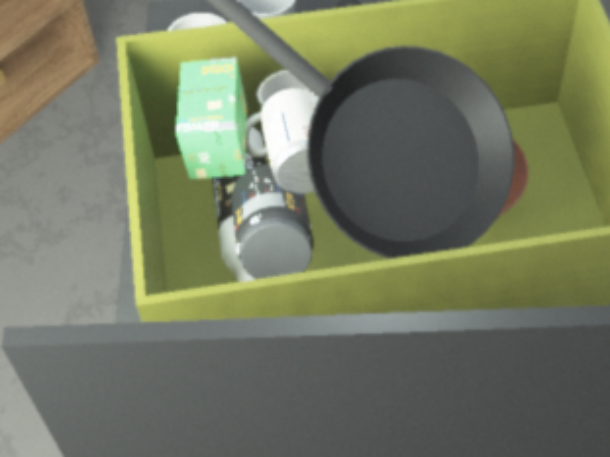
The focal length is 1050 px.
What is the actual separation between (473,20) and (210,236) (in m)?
0.443

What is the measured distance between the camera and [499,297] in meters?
1.174

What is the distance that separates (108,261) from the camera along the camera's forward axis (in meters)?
2.265

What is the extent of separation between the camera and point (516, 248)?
110.2 centimetres

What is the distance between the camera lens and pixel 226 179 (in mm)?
1368

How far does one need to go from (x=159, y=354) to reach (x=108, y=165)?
1.548 meters

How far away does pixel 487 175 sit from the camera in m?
1.207

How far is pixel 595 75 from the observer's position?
53.04 inches

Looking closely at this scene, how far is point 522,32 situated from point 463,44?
0.079 metres

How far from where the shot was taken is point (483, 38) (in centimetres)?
140.0

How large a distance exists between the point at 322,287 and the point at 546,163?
1.612 feet

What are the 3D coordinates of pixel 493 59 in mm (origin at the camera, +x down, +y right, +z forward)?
(-228, 255, 1434)

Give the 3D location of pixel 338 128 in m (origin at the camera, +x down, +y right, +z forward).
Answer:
(-0.112, 0.038, 1.190)

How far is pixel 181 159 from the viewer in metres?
1.487

